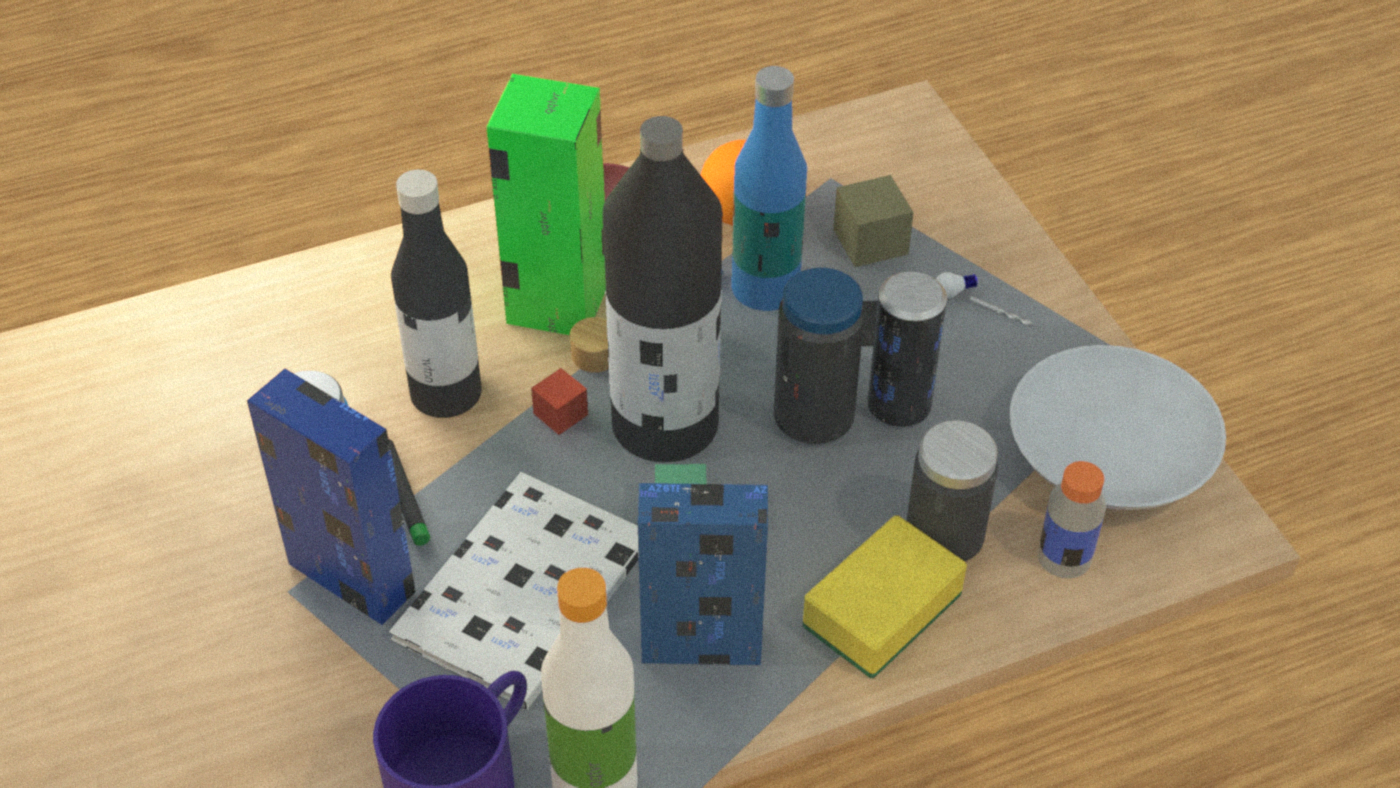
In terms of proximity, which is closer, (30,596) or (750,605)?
(750,605)

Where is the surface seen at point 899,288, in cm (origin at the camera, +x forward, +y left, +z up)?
(148.8, -15.5, 8.2)

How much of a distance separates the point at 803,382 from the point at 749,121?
4.452ft

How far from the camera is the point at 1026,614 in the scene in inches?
56.98

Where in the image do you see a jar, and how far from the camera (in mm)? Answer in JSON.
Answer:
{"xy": [954, 486], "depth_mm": 1403}

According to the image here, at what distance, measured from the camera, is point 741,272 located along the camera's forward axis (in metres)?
1.637

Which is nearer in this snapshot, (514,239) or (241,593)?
(241,593)

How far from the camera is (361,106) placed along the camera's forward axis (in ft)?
9.240

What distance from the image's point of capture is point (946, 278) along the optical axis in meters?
1.654

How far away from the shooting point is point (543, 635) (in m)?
1.418

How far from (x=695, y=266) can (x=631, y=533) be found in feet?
0.742

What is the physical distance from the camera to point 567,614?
1.178 meters

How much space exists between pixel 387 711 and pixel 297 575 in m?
0.206

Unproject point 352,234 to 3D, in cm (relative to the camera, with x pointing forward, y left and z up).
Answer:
(263.5, 47.8, 21.9)

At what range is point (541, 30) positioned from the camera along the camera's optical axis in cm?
293.9

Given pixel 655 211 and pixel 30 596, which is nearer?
pixel 655 211

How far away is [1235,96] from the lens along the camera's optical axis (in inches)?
111.90

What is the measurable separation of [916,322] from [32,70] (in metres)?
1.868
